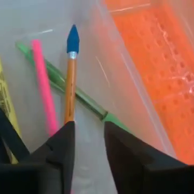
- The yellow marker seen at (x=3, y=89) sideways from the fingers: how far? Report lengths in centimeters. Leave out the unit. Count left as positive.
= 6.5
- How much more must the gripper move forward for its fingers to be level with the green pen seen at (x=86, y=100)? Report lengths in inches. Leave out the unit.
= 1.9
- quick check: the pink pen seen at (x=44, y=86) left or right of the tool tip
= left
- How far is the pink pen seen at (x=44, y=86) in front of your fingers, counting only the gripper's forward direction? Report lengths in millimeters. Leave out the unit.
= 46
